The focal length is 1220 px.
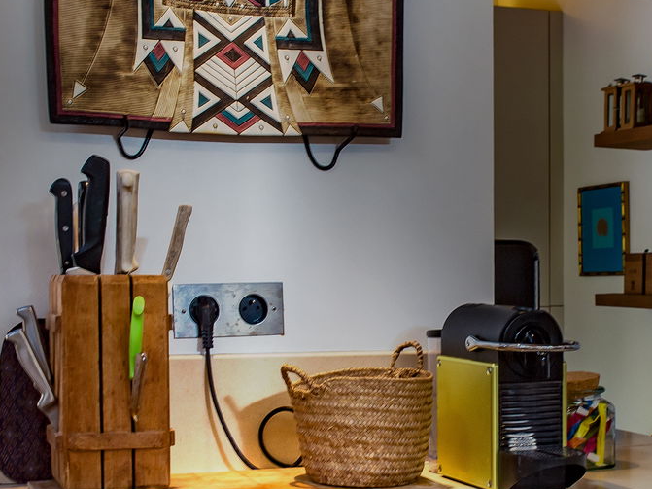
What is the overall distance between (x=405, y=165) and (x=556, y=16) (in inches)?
128

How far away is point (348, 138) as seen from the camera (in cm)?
209

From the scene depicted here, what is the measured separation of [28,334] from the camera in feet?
6.06

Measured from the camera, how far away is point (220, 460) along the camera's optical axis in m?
1.96

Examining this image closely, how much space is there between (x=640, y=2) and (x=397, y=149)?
2830 mm

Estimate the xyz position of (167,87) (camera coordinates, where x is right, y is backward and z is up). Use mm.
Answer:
(-244, -1996, 249)

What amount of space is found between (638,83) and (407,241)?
2546 mm

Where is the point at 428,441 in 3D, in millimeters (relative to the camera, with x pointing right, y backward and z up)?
(150, -1770, -288)

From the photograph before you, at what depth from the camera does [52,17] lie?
1.96 metres

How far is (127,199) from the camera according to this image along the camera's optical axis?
5.93 ft

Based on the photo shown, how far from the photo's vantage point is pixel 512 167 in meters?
5.07

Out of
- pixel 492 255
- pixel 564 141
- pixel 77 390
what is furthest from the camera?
pixel 564 141

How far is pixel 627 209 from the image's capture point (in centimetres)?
472

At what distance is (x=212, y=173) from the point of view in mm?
2039

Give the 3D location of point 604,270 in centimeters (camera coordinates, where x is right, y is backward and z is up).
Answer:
(113, -485, -11)

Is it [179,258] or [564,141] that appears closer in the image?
[179,258]

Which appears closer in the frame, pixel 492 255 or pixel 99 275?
pixel 99 275

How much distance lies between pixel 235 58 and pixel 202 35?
6 centimetres

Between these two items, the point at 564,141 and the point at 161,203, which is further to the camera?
the point at 564,141

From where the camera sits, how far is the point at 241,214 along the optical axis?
2049 mm

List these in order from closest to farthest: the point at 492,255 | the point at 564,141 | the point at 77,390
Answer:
the point at 77,390
the point at 492,255
the point at 564,141

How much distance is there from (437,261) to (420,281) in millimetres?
49

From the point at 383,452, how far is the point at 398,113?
2.11 feet
